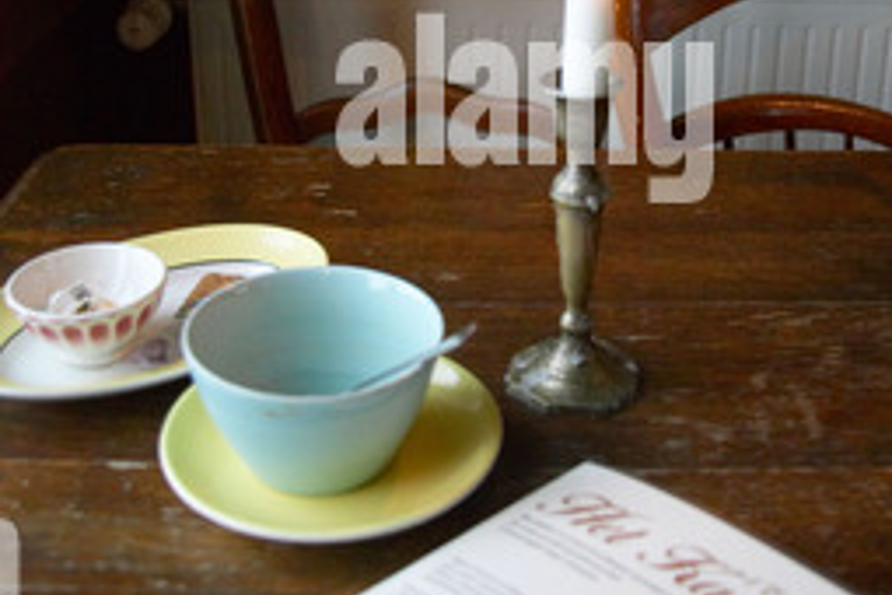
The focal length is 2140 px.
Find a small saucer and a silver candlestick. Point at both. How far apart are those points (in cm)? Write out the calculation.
Small saucer: at (362, 509), depth ≈ 97.6 cm
Silver candlestick: at (578, 236), depth ≈ 107.2 cm
Difference in the image plane ≈ 15.8 cm
Depth difference = 107.2 - 97.6 = 9.6 cm
Straight-line distance = √(difference in the image plane² + depth difference²) = √(15.8² + 9.6²) = 18.5 cm
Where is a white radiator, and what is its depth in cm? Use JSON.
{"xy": [533, 12], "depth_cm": 215.6}
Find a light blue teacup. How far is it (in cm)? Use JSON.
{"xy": [313, 372], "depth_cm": 105.3}
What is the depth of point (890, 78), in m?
2.198
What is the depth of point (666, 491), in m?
1.003
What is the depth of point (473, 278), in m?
1.206
